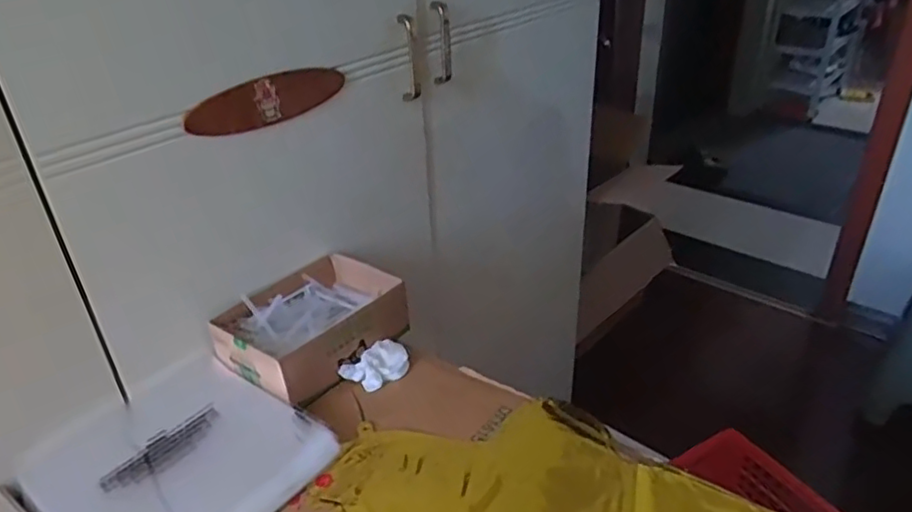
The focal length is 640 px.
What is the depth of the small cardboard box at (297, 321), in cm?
71.7
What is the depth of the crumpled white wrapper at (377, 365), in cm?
68.6
